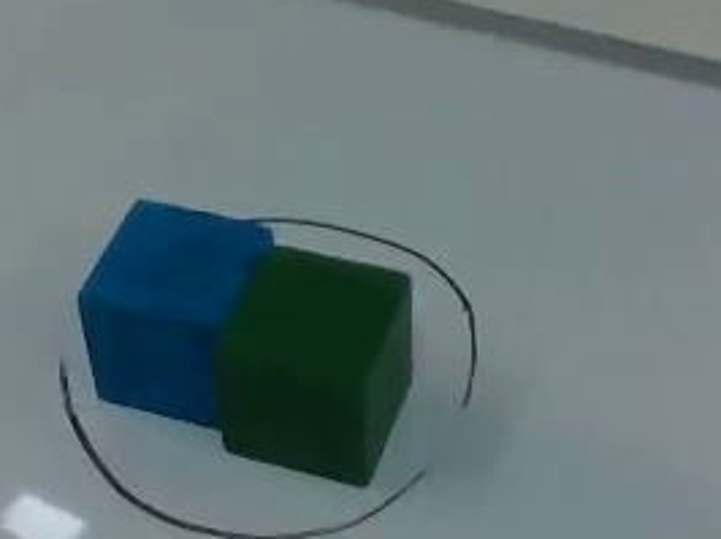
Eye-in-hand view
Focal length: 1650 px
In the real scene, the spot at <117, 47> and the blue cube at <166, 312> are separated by 0.227 m, point to point.
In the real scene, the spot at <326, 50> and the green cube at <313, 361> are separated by 0.238 m, point to point.
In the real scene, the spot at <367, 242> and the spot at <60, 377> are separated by 0.123 m, point to point.
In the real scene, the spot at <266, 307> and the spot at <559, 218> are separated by 0.152 m, point to point.
